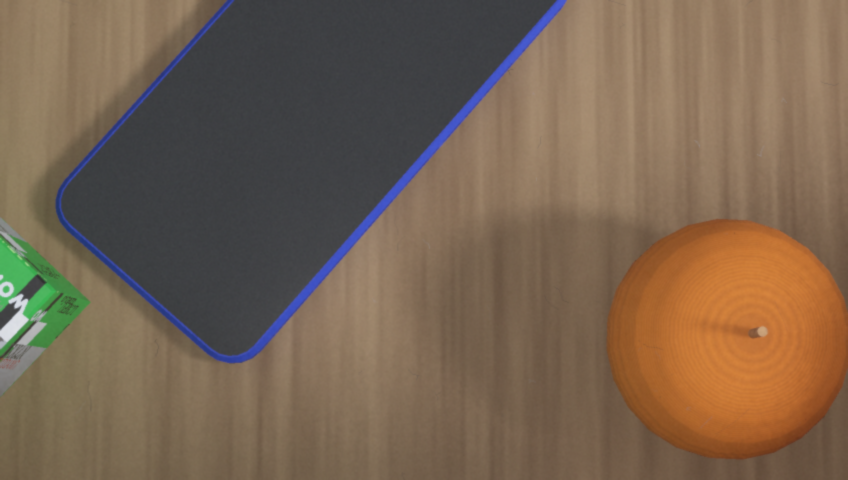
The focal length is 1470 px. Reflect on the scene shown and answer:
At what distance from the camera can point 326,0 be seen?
1.420ft

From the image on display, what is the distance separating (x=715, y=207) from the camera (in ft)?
1.429

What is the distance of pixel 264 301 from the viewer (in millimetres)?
423

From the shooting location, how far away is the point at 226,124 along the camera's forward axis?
428 mm

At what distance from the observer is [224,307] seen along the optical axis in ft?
1.386

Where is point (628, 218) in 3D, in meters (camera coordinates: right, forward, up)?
(0.061, 0.435, 0.006)

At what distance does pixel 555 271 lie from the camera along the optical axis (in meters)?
0.433

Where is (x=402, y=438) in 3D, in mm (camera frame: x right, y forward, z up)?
(-6, 427, -58)

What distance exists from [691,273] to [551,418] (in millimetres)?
73

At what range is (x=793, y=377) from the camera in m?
0.373

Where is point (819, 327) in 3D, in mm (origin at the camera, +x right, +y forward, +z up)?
(101, 376, -22)

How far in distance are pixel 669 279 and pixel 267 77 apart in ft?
0.437

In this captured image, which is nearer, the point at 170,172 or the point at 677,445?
the point at 677,445

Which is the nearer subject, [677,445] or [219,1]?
[677,445]

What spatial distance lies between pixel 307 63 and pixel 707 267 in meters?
0.133

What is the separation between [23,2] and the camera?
1.443 feet

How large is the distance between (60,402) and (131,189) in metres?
0.065

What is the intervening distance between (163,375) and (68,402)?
0.029m

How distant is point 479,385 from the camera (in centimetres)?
42.9

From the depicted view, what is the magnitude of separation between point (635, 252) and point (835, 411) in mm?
74
